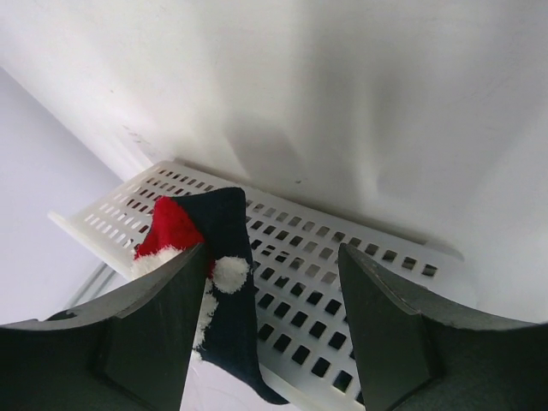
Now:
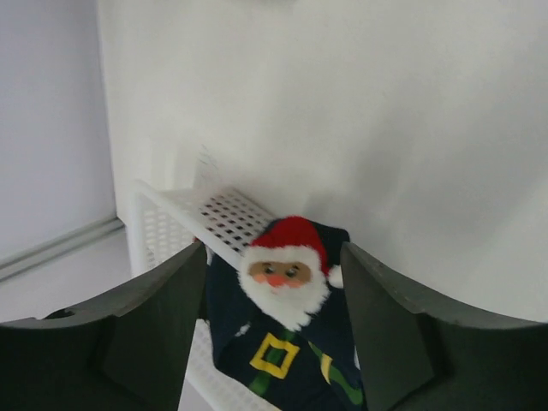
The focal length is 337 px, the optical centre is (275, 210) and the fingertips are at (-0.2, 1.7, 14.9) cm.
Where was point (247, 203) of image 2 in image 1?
[183, 171]
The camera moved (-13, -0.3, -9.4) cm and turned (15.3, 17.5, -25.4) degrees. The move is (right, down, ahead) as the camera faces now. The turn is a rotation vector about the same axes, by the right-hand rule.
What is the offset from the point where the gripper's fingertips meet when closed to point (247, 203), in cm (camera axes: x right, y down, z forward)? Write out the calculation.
Match in image 1: (183, 171)
Lens distortion: small
With the camera's turn undone = (183, 171) rotated by (-15.3, -17.5, 25.4) degrees = (73, 195)
Parallax in x = 73 - 247 = -174 px
Pixels from centre = 73 - 275 = -202 px
Depth = (focal length × move right - pixels from centre × move ahead) / parallax = (337 × (-13) - (-202) × (-9.4)) / (-174) = (-4381 - 1898.8) / (-174) = -6279.8 / (-174) = 36.1 cm
Right of the camera = (x - centre x) × depth / focal length = (247 - 275) × 36.1 / 337 = -3.0 cm
Down from the camera = (y - centre y) × depth / focal length = (203 - 210) × 36.1 / 337 = -0.7 cm
Offset = (right, down, depth) - fingertips = (-3.0, -0.7, 36.1) - (-0.2, 1.7, 14.9) = (-2.8, -2.4, 21.2) cm
Between the fingers? no
